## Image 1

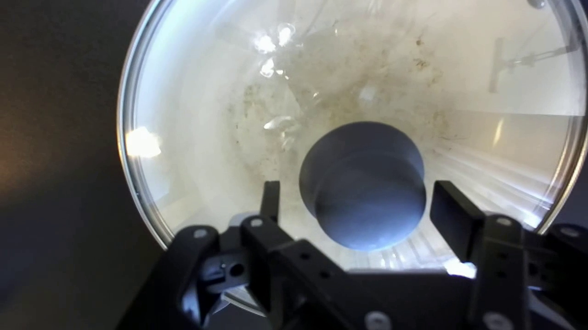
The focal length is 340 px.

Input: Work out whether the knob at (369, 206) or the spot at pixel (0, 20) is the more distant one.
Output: The spot at pixel (0, 20).
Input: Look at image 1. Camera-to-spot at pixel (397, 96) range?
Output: About 24.4 centimetres.
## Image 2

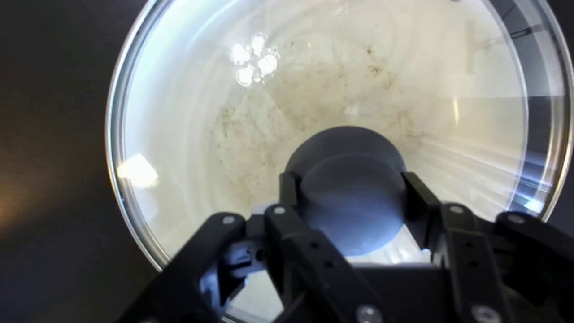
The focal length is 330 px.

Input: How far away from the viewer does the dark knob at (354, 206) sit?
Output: About 14.9 centimetres.
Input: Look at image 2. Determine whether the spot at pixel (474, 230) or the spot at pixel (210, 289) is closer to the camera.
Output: The spot at pixel (210, 289).
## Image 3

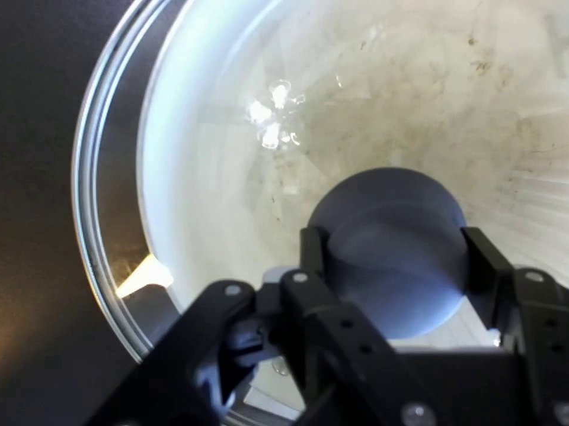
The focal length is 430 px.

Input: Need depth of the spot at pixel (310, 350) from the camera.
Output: About 10.1 centimetres.
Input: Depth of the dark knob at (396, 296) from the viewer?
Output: About 14.8 centimetres.
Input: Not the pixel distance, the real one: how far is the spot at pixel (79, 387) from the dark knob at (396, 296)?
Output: About 28.0 centimetres.
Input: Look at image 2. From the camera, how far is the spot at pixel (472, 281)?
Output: About 8.0 centimetres.
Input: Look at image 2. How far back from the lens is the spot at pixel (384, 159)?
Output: About 16.1 centimetres.
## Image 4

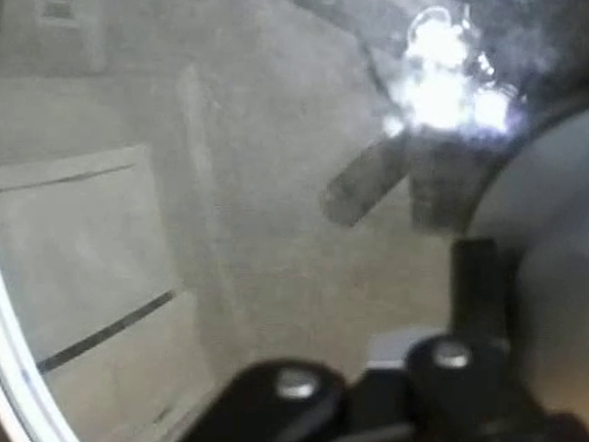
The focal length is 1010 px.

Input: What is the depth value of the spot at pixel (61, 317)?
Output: About 23.2 centimetres.
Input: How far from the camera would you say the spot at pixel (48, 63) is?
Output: About 21.6 centimetres.
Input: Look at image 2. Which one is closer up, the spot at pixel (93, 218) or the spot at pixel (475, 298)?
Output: The spot at pixel (475, 298).
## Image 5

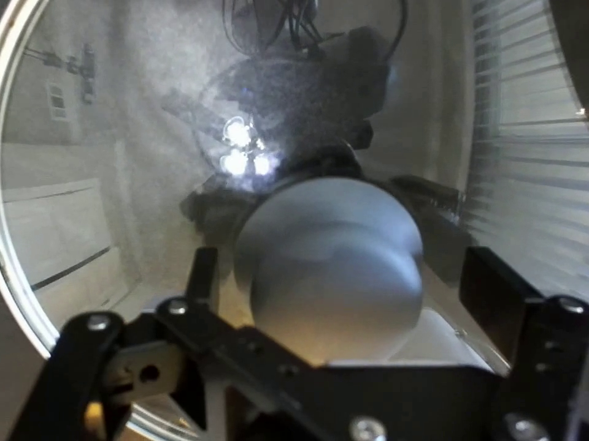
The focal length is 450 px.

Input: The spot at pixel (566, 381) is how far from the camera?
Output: About 8.7 centimetres.
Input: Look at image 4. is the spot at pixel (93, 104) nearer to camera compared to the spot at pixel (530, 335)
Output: No.
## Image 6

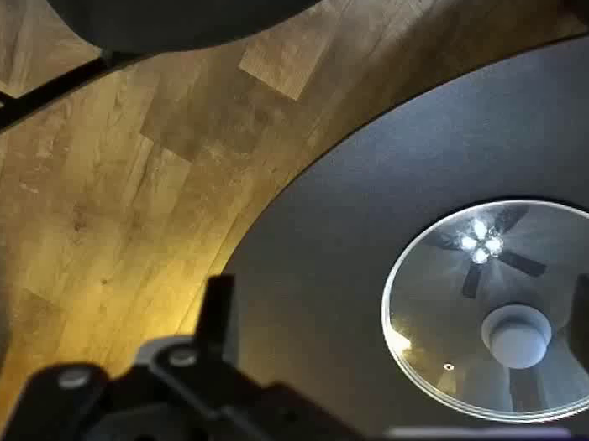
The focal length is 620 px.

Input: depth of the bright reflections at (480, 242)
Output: About 61.4 centimetres.
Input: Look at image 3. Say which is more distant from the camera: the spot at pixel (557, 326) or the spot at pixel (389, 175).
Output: The spot at pixel (389, 175).
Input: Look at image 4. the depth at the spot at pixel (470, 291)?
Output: About 14.4 centimetres.
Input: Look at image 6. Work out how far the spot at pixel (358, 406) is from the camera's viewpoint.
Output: About 73.5 centimetres.
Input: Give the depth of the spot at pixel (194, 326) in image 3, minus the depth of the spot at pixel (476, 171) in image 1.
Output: -14.6 centimetres.
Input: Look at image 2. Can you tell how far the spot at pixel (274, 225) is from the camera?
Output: About 11.5 centimetres.
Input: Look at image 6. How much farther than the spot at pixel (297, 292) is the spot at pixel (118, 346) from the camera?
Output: About 116.1 centimetres.
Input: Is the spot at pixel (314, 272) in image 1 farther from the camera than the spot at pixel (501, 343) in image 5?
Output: No.
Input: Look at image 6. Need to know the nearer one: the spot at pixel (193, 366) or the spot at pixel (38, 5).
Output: The spot at pixel (193, 366).
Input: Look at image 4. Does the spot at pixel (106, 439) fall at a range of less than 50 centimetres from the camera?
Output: Yes.
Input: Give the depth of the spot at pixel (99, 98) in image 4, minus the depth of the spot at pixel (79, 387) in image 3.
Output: -11.3 centimetres.
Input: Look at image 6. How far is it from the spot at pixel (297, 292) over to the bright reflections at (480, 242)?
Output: About 20.6 centimetres.
